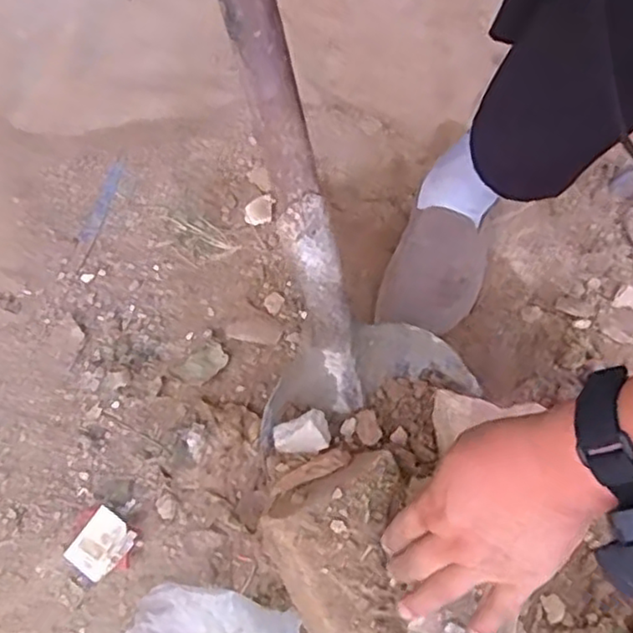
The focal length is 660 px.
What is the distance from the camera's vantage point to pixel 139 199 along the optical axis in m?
0.770

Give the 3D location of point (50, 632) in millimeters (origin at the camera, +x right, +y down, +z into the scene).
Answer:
(-233, 277, 552)

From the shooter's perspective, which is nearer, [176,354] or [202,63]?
[176,354]

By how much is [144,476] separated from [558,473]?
0.393 meters

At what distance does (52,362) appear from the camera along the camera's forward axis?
66.3cm

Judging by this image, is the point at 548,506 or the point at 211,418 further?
the point at 211,418

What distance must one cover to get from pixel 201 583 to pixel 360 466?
0.193m

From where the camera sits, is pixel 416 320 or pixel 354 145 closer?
pixel 416 320

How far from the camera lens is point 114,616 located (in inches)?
22.12

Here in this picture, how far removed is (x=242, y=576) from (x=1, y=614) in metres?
0.215

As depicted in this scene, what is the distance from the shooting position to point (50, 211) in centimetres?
74.9

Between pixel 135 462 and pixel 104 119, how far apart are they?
42.4 cm

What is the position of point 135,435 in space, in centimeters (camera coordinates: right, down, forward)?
(-17.7, 11.7, 63.6)

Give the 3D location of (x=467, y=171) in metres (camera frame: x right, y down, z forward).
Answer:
(0.148, -0.142, 0.681)

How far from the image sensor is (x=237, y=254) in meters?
0.744

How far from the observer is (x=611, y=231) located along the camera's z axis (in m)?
0.804

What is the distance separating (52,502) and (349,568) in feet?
0.970

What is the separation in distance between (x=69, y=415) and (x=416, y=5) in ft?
2.290

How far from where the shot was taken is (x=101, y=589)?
0.571 metres

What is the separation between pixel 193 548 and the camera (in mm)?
585

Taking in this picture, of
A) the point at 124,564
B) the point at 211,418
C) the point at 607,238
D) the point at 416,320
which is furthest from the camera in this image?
the point at 607,238

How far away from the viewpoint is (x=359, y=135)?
0.859m

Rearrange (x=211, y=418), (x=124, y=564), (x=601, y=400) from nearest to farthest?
(x=601, y=400)
(x=124, y=564)
(x=211, y=418)
